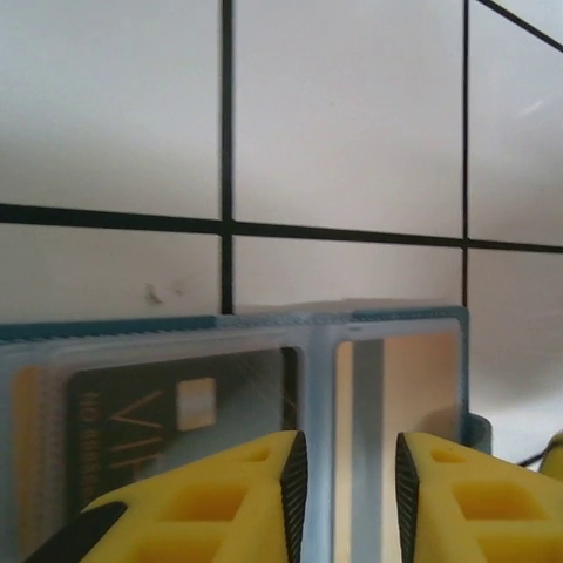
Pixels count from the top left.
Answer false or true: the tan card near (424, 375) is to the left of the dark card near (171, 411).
false
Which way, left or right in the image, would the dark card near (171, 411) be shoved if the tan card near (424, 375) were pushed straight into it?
left
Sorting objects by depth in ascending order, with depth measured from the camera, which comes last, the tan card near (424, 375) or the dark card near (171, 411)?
the tan card
